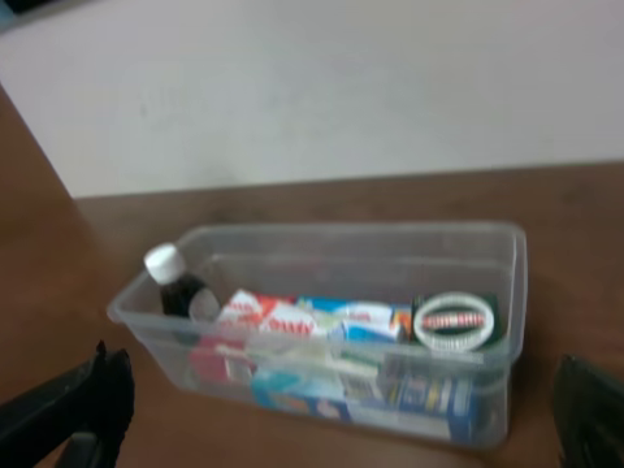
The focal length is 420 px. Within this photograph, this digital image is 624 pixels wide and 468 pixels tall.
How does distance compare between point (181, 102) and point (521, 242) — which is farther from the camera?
point (181, 102)

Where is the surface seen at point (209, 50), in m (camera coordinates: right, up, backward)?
(-0.157, 0.287, -0.666)

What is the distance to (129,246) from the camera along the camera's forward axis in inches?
27.94

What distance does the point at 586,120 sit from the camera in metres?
0.503

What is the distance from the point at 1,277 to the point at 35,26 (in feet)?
1.473

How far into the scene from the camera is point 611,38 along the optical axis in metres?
0.448

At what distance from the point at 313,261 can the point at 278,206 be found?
0.960 ft

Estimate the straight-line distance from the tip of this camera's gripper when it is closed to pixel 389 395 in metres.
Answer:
0.197

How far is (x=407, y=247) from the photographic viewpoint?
35.3 cm

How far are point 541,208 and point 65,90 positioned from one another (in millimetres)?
870

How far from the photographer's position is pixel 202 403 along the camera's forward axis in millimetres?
373

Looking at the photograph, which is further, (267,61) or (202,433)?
(267,61)

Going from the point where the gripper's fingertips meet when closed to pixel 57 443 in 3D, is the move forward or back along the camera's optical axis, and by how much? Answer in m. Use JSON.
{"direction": "back", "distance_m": 0.020}

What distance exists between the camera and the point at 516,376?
0.305 m

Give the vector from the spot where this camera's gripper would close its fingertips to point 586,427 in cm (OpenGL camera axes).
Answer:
(4.8, -0.4, 1.5)

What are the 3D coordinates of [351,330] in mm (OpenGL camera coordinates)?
(29, -70, -306)

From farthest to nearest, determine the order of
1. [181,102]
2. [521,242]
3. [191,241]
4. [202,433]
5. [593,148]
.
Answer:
[181,102] > [593,148] > [191,241] > [202,433] > [521,242]

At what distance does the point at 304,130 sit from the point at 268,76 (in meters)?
0.098

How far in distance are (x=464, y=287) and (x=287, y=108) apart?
43.7 centimetres

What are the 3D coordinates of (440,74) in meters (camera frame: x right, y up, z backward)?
(0.170, 0.211, -0.545)

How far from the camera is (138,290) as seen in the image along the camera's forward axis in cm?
38.0

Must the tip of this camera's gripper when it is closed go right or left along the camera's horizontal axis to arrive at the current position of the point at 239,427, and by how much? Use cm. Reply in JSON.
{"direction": "left", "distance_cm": 6.4}

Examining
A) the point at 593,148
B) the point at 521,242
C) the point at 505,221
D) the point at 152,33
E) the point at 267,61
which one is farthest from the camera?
the point at 152,33

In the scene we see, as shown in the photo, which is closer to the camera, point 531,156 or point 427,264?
point 427,264

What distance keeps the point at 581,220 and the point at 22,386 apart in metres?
0.625

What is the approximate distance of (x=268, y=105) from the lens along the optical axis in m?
0.679

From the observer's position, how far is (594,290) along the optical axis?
1.150 ft
